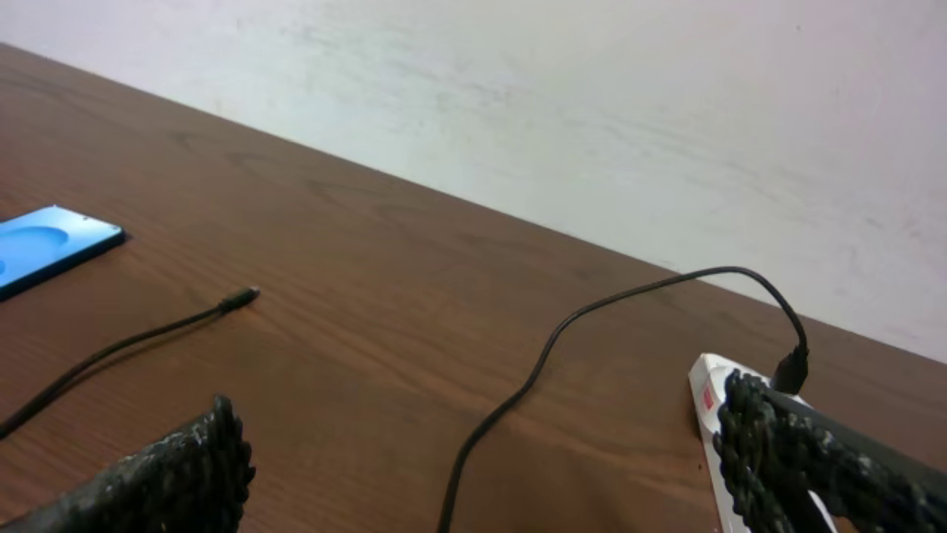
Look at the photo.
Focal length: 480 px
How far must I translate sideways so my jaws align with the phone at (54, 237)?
318 millimetres to the left, roughly.
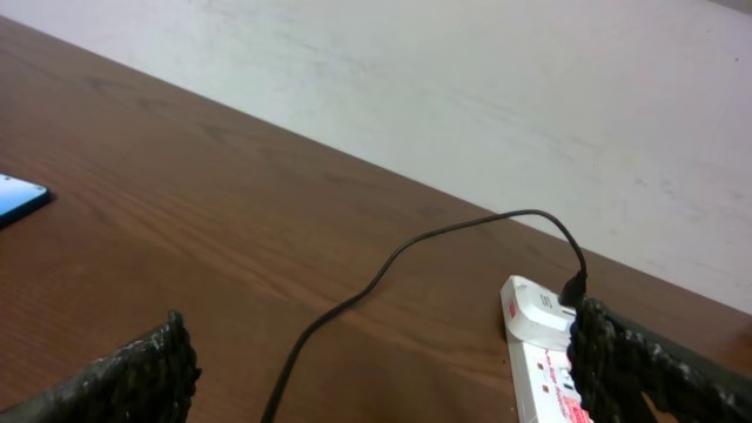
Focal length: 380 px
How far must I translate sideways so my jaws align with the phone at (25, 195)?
294 millimetres to the left, roughly.
